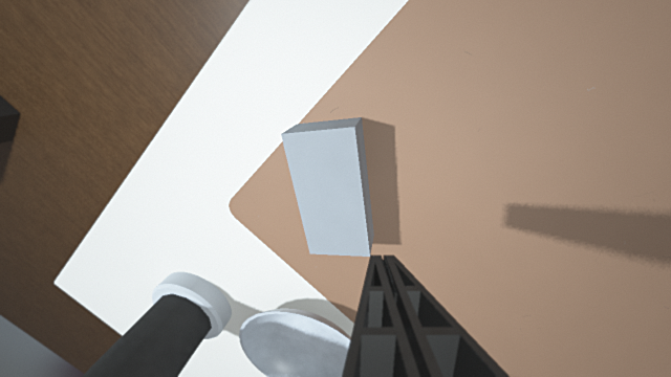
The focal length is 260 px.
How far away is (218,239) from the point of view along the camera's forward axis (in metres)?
0.254

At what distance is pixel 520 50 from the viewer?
5.23 inches

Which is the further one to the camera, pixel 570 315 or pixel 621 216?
pixel 570 315

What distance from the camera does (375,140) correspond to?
17.2cm

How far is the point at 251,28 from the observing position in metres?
0.160

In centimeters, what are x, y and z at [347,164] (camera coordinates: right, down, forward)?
(0.7, -1.4, 15.7)

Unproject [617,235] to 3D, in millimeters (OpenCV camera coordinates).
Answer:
(176, 29, 163)

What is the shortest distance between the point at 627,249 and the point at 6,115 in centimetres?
208.5

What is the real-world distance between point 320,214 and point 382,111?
7.8 centimetres

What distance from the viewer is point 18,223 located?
1768 millimetres

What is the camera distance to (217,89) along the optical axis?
183 mm

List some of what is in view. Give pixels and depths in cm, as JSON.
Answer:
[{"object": "block", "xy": [331, 185], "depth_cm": 16.6}, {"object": "bowl", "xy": [294, 344], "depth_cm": 29.7}]

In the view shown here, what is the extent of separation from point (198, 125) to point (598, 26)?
24.3 cm

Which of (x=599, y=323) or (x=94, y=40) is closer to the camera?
(x=599, y=323)

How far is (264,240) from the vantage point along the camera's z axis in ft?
0.783

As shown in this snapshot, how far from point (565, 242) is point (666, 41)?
0.116m

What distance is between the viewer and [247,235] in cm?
24.2

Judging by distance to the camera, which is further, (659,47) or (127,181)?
(127,181)
